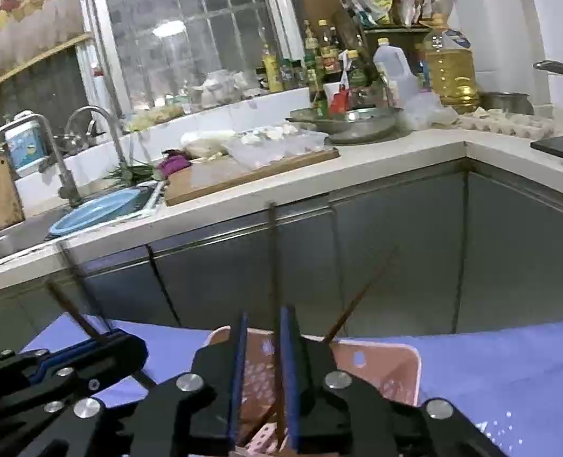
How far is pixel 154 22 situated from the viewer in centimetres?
105.2

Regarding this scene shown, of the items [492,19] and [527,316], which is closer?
[527,316]

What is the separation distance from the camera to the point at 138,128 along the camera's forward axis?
1.001 metres

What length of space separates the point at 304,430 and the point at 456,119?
94.0cm

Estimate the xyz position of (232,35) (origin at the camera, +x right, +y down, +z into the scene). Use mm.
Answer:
(-186, -778, 1162)

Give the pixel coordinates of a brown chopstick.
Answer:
[273,258]

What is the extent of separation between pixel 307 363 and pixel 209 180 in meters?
0.658

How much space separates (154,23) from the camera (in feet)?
3.461

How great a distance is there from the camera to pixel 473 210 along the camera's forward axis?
73.9cm

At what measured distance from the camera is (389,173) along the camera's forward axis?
67.5 cm

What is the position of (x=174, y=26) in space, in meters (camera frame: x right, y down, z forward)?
(-0.410, -0.804, 1.085)

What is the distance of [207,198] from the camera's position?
63.7 cm

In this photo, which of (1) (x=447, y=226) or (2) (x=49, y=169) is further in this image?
(2) (x=49, y=169)

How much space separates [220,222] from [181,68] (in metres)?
0.843

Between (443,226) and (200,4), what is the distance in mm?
1198

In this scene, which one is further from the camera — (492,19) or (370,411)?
(492,19)

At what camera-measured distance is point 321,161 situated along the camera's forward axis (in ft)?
2.330

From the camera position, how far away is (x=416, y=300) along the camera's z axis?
83.8 cm
